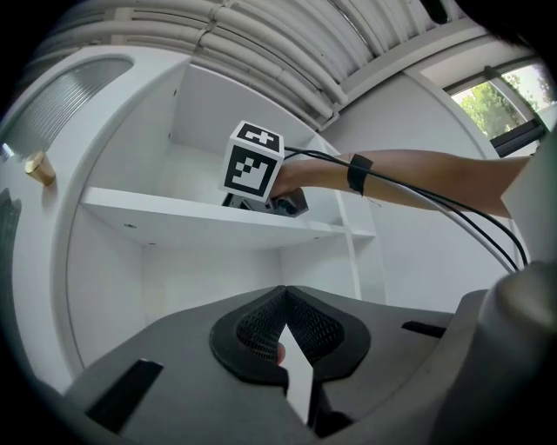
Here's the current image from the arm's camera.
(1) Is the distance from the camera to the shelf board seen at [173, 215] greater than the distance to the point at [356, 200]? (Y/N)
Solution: N
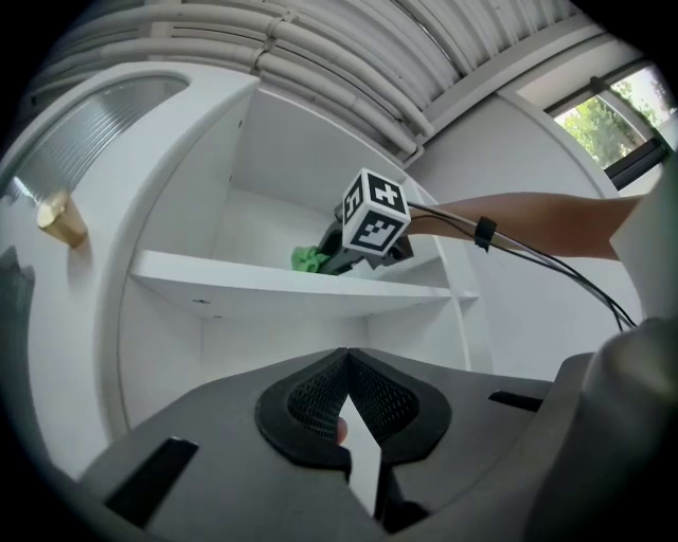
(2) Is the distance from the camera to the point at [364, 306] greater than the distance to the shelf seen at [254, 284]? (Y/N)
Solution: Y
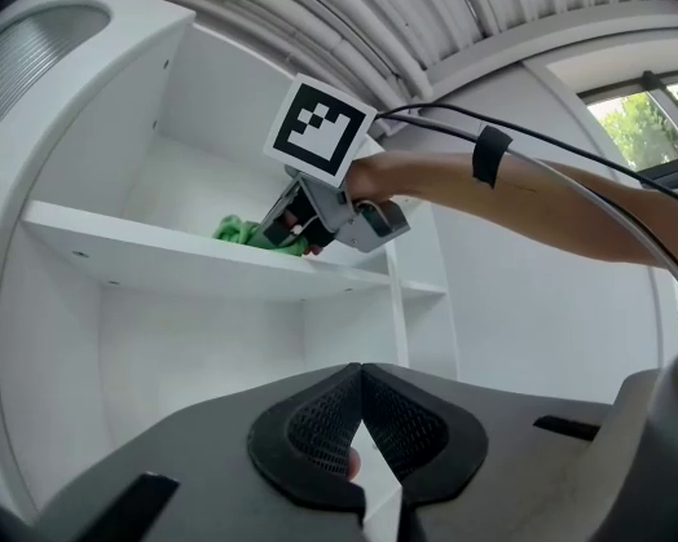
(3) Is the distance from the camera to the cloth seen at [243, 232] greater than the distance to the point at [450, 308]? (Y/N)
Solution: N
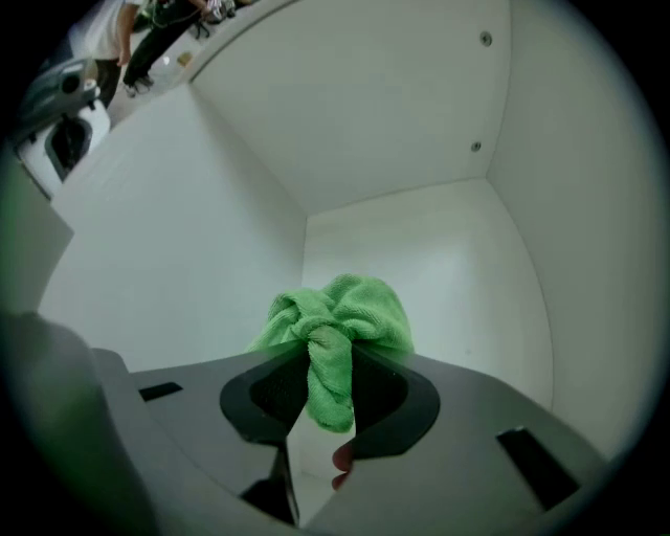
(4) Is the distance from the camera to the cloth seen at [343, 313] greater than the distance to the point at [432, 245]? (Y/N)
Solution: N
